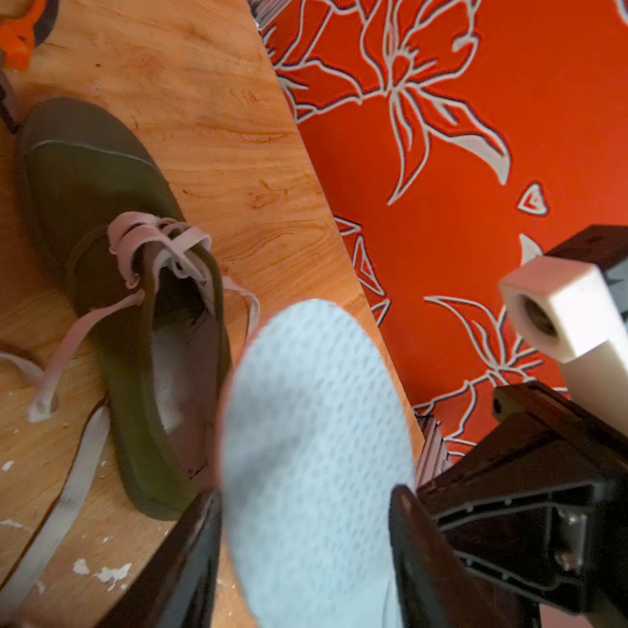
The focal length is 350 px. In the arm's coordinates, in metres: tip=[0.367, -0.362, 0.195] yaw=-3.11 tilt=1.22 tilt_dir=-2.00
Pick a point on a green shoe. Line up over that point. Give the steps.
Green shoe: pixel (89, 175)
Going straight down, the gripper lands at: (57, 512)
Error right in the image ≈ -0.051 m, ignoring height (the point only appears right of the landing spot because of the viewpoint)
Error up in the image ≈ 0.169 m
Image right, in the arm's axes = (cos(yaw), sin(yaw)) = (cos(-3.11), sin(-3.11)) = (-1.000, -0.032)
Image up, in the arm's axes = (-sin(yaw), cos(yaw)) = (0.032, -1.000)
Move = error right × image right + error up × image up = -0.051 × (-1.000, -0.032) + 0.169 × (0.032, -1.000) = (0.056, -0.167) m
Target = tip + move = (0.367, -0.362) + (0.056, -0.167) = (0.423, -0.529) m
Length of the move = √(0.056² + (-0.167)²) = 0.176 m
Lined up before the move (within 0.02 m)? 0.176 ≥ 0.02, so no
